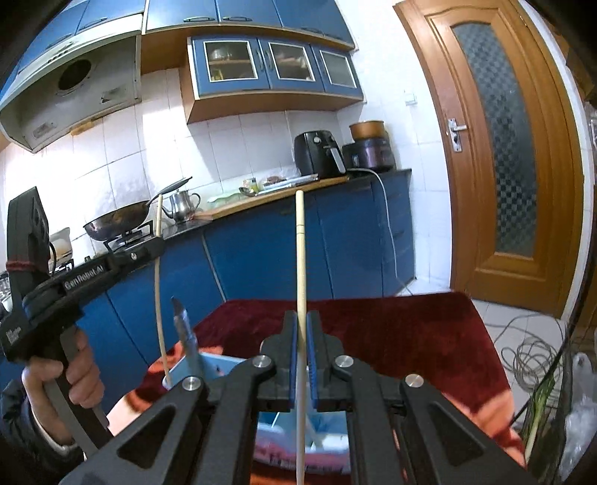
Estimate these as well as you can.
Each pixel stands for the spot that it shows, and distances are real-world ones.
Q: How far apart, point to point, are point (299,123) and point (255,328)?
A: 1387 millimetres.
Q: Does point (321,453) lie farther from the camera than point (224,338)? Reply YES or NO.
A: NO.
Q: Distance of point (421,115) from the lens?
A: 1005 millimetres.
